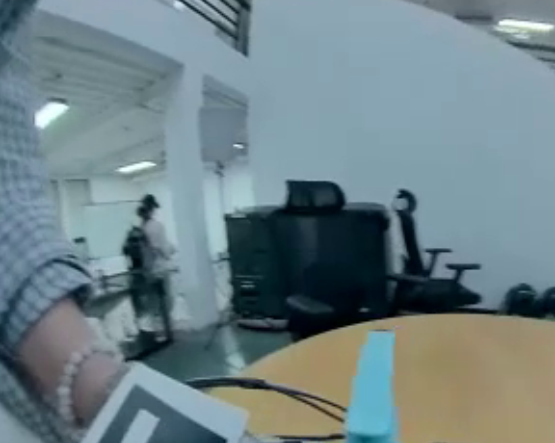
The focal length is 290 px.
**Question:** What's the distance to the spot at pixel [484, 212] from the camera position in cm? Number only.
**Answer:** 196

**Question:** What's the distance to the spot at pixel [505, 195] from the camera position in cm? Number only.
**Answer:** 191

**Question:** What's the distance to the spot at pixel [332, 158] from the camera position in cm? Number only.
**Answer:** 237

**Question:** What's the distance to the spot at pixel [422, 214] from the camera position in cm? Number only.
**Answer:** 211

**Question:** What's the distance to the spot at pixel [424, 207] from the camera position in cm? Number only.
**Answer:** 211

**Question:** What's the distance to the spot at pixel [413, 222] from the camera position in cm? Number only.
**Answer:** 172

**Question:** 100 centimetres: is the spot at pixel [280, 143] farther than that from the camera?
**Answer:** Yes.

